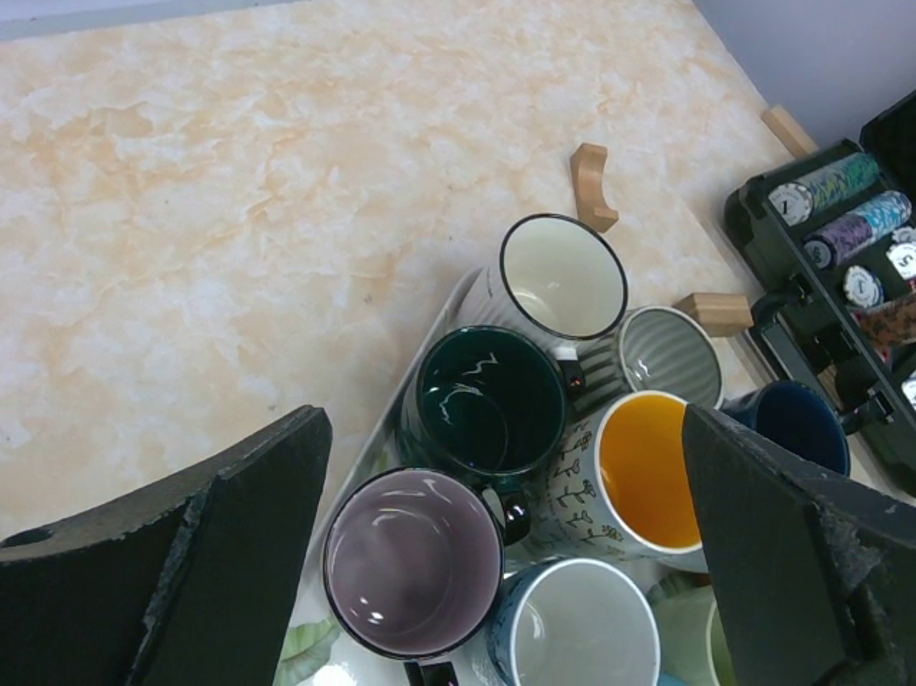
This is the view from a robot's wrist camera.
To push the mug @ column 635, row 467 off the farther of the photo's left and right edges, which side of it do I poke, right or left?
right
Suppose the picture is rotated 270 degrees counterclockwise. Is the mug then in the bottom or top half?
bottom
